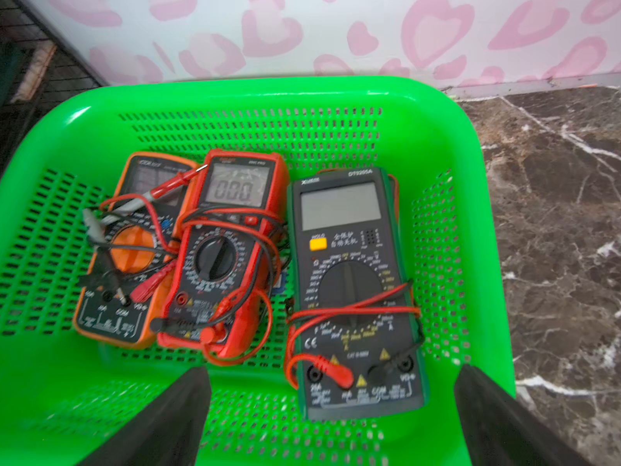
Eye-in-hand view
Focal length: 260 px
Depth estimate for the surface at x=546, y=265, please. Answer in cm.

About 23.5 cm from the camera.

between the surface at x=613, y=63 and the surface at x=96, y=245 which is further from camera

Looks like the surface at x=613, y=63.

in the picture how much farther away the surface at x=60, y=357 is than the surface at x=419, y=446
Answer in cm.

The surface at x=60, y=357 is 9.7 cm farther back.

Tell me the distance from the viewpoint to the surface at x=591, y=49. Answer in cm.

Roughly 27.9 cm.

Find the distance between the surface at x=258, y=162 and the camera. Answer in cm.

The depth is 25.1 cm.

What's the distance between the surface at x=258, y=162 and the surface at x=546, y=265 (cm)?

It comes to 29.2 cm.

